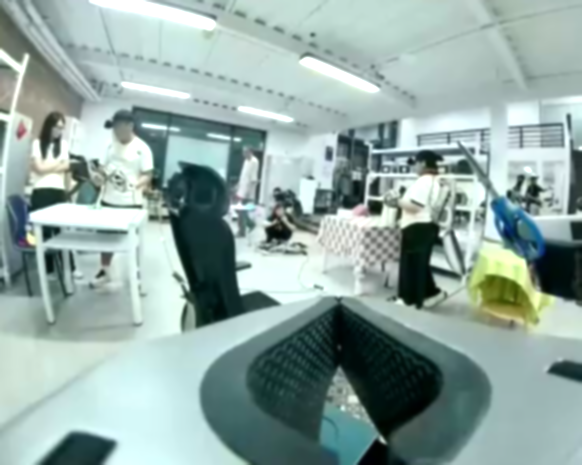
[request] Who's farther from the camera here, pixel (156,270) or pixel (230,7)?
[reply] pixel (156,270)
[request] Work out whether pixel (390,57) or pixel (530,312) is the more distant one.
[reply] pixel (390,57)
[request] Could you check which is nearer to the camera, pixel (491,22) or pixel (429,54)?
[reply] pixel (491,22)
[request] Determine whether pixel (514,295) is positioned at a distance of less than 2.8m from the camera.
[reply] yes
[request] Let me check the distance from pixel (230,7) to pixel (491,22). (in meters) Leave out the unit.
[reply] 2.54
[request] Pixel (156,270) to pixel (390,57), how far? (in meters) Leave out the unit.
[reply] 3.95
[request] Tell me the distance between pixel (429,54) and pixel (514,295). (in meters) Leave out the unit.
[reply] 2.82
